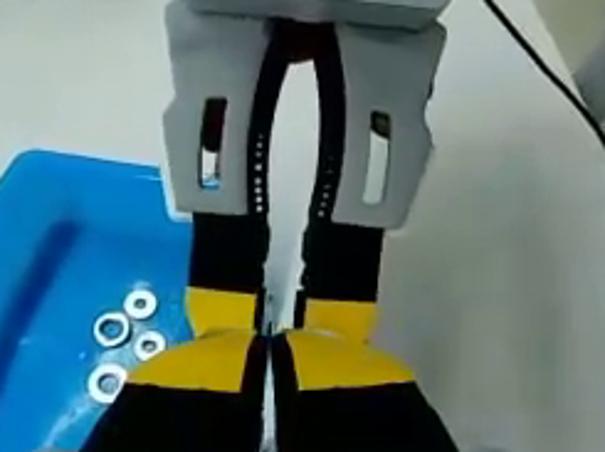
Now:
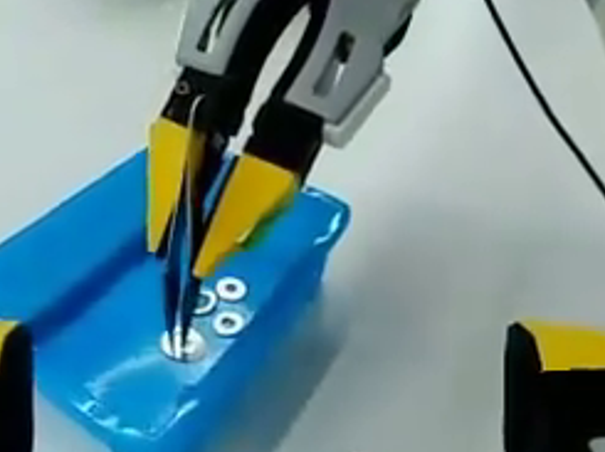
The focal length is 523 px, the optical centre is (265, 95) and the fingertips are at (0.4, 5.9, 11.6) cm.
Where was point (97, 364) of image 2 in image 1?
[35, 437]
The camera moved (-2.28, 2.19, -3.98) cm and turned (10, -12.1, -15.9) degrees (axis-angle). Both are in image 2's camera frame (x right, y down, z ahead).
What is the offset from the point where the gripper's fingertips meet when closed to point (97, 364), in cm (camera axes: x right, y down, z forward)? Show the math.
Match in image 1: (35, 437)
Lens distortion: too large to triangulate
Estimated depth ~ 21.5 cm
Right of the camera ~ -8.0 cm
Down from the camera ~ 12.7 cm
Offset = (right, down, depth) - fingertips = (-8.0, 12.7, 21.5) - (0.4, 5.9, 11.6) = (-8.4, 6.8, 9.9) cm
Between the fingers? no
